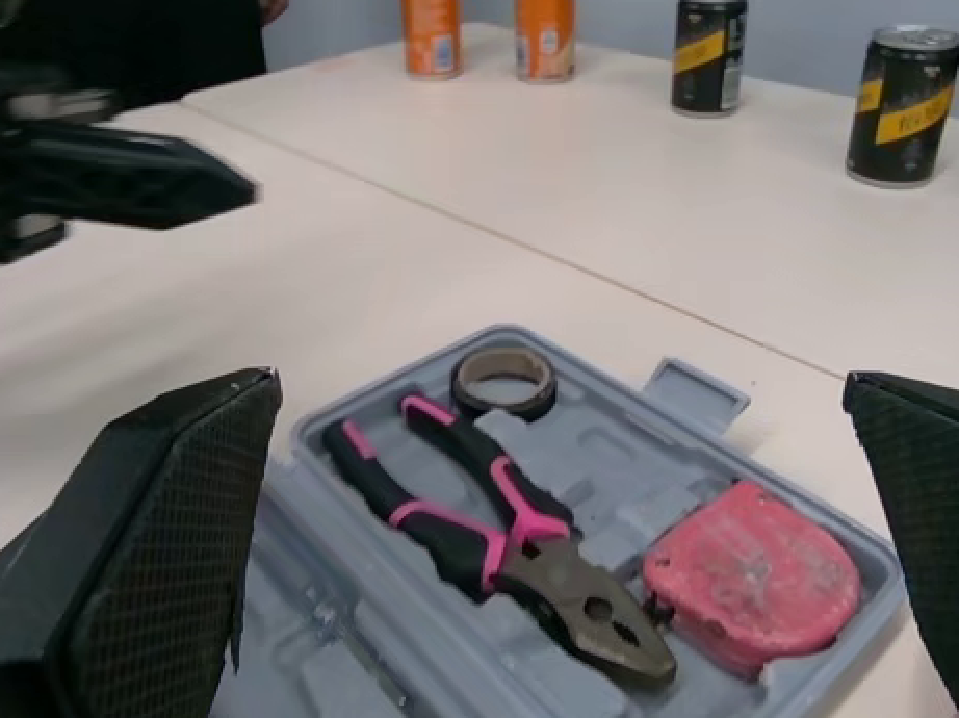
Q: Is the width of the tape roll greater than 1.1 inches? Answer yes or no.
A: yes
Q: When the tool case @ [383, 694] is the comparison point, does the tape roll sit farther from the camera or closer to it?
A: farther
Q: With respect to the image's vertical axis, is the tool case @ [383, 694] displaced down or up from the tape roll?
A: down
